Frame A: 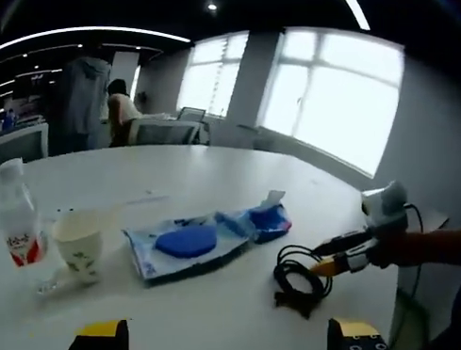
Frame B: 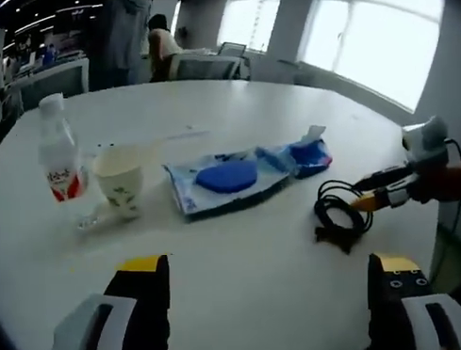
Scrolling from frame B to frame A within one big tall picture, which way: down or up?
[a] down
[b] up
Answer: b
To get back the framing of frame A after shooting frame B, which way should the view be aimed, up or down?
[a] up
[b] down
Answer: a
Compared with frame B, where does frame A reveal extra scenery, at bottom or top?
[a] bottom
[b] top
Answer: b
